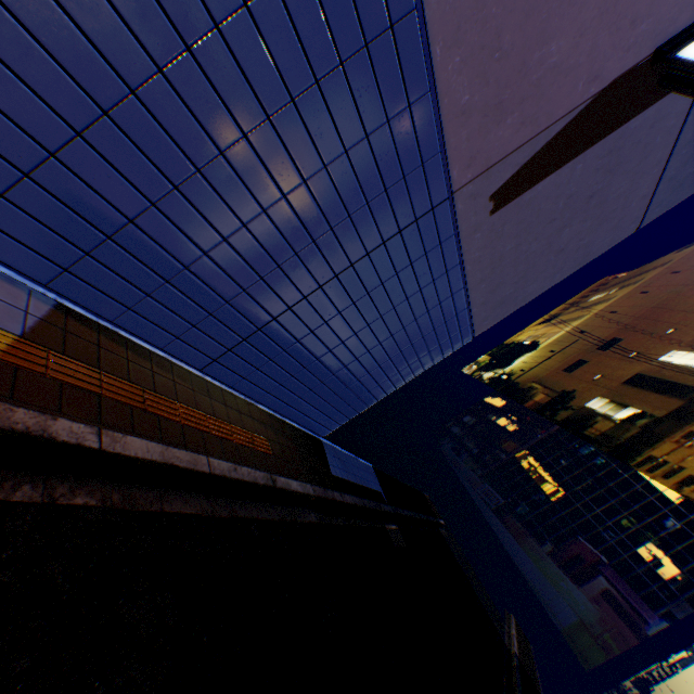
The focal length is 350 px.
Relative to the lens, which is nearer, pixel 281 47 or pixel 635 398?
pixel 281 47

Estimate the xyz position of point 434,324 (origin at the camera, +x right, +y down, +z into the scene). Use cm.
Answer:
(181, -46, 721)

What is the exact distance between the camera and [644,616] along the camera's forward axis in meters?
70.5

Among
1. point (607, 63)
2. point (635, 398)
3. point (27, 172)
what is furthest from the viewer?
point (635, 398)

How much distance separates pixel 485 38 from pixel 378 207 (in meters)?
1.96

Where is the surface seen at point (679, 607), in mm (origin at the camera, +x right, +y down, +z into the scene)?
(66089, 51858, 69000)

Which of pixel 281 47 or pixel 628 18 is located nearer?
pixel 281 47

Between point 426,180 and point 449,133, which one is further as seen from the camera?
point 426,180

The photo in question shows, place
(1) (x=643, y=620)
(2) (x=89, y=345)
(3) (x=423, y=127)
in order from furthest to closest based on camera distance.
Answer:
(1) (x=643, y=620), (3) (x=423, y=127), (2) (x=89, y=345)

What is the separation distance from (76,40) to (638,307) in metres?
45.5

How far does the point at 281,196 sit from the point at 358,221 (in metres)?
1.12

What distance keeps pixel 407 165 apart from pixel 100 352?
13.5 feet

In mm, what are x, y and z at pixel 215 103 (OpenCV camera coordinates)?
(-1148, -2121, 3023)

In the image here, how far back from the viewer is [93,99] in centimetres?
268

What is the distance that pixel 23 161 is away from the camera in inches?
109

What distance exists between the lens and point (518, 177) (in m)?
5.26

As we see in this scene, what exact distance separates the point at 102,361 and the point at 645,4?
7443 millimetres

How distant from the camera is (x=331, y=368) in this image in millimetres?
6715

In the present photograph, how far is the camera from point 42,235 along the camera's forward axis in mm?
3170

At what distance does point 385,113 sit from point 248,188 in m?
1.66

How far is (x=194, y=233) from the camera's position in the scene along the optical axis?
12.3ft

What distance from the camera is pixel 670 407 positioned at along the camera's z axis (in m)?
21.7

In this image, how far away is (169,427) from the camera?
3.92 m
